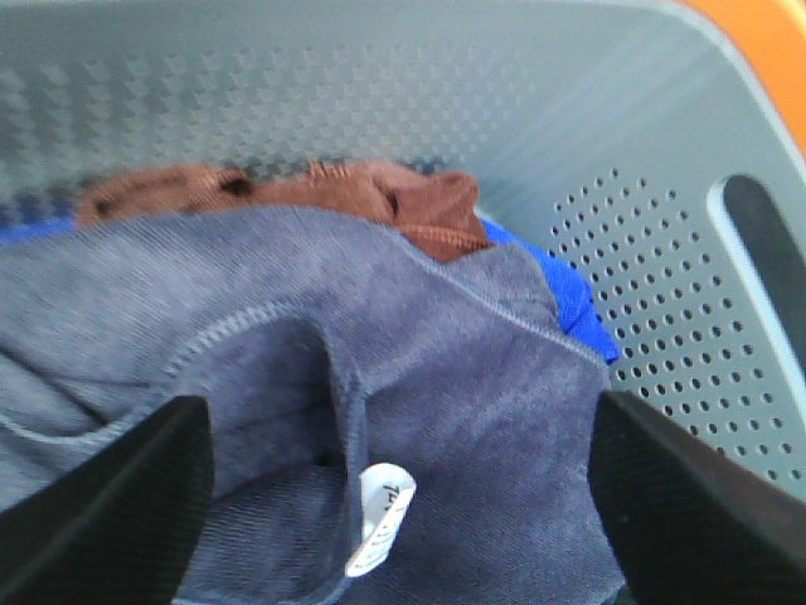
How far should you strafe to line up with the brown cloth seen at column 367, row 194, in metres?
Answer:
My estimate is 0.012 metres to the left.
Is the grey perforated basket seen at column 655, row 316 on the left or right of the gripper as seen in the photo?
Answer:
My answer: right.
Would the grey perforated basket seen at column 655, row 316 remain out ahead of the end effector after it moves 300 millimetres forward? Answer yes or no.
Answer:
No
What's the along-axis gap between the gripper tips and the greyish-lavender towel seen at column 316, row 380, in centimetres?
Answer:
Close to 9.5 centimetres.
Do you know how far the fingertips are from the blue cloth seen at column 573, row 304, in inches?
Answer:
The gap is 8.6 inches.
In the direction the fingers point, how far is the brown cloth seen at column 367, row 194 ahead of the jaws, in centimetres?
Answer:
About 15.8 centimetres, forward only.
